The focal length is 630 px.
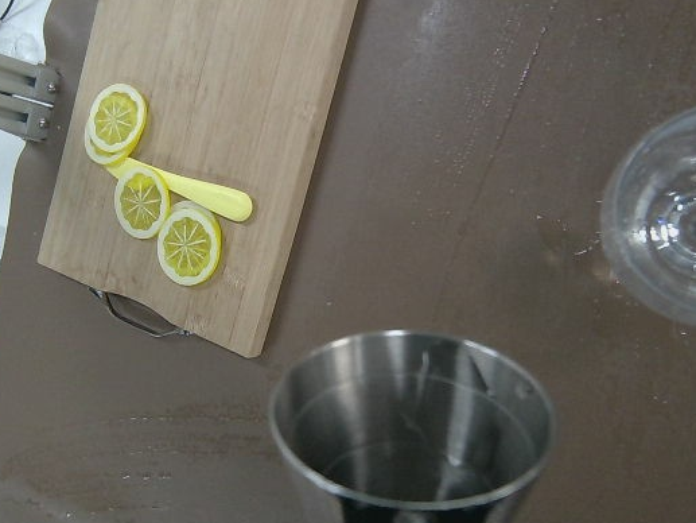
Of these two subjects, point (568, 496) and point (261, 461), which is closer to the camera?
point (568, 496)

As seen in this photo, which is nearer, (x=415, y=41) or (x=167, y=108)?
(x=415, y=41)

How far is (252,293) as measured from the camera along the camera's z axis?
459 millimetres

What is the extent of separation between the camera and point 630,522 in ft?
1.195

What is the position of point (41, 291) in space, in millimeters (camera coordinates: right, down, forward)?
(-283, 28, 578)

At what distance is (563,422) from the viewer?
1.252 ft

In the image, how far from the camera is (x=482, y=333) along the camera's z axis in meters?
0.403

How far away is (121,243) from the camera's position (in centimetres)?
51.3

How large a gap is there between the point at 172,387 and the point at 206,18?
29.3 centimetres

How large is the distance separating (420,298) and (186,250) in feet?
0.600

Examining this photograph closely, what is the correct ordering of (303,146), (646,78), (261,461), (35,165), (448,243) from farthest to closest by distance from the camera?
(35,165), (261,461), (303,146), (448,243), (646,78)

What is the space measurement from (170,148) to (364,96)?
0.535 feet

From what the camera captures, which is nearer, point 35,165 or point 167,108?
point 167,108

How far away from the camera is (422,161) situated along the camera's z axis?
0.422 m

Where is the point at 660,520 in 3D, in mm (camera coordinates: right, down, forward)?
(178, 148, 358)

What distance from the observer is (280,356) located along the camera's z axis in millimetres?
468

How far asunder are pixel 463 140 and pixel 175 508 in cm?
36.5

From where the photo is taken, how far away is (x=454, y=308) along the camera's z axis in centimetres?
41.2

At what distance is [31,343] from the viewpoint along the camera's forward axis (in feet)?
1.912

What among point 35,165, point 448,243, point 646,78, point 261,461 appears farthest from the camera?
point 35,165

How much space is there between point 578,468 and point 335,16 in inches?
13.14

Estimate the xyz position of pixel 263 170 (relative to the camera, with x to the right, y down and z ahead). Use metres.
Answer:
(-0.062, -0.067, 0.457)

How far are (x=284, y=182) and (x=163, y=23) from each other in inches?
6.89
